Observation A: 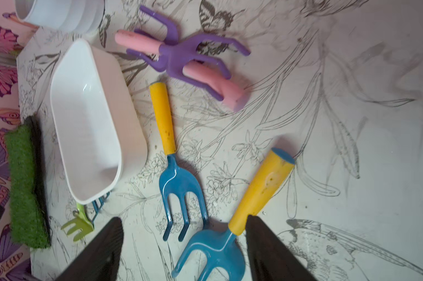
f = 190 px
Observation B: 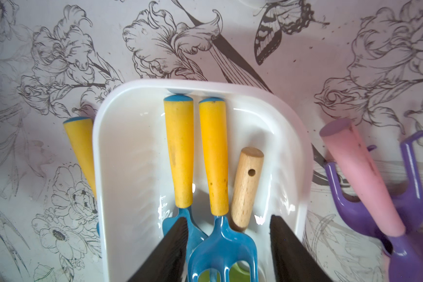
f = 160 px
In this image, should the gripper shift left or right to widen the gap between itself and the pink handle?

Left.

